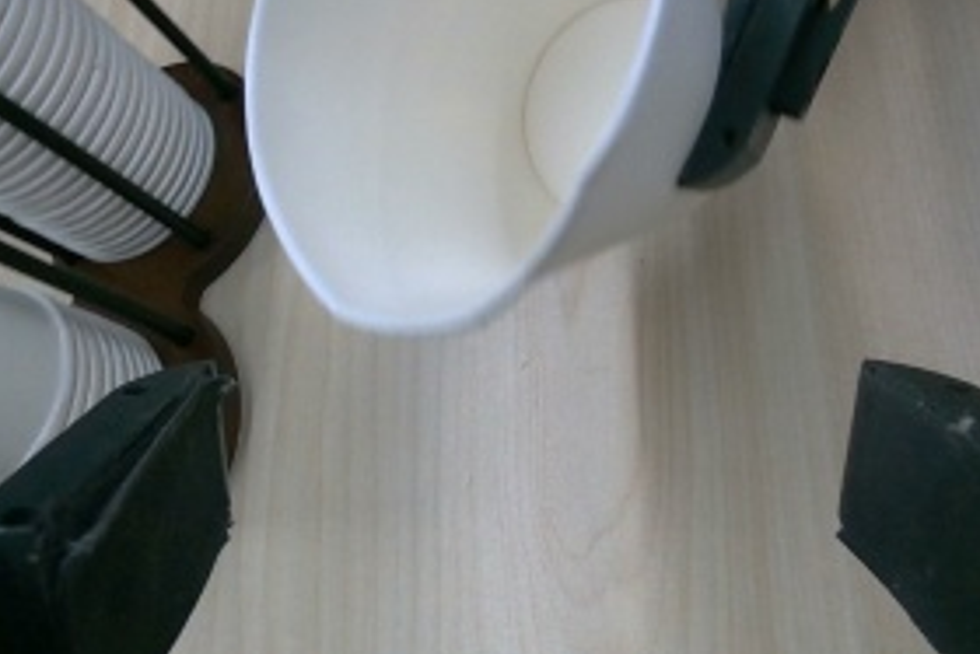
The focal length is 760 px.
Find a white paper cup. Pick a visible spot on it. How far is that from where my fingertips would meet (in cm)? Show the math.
Where the fingertips would meet: at (541, 393), depth ≈ 11.4 cm
White paper cup: at (470, 117), depth ≈ 16.0 cm
Ahead = object depth - fingertip depth = 16.0 - 11.4 = 4.6 cm
Right of the fingertips ≈ -1.1 cm
Down from the fingertips ≈ -5.5 cm
Total distance = √(ahead² + right² + down²) = √(4.6² + (-1.1)² + (-5.5)²) = 7.3 cm
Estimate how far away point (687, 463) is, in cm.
20.8
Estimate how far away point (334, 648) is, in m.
0.224
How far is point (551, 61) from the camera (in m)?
0.165
